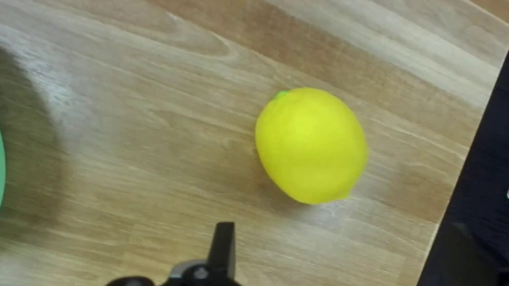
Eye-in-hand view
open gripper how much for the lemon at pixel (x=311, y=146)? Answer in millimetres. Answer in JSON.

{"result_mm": 51}

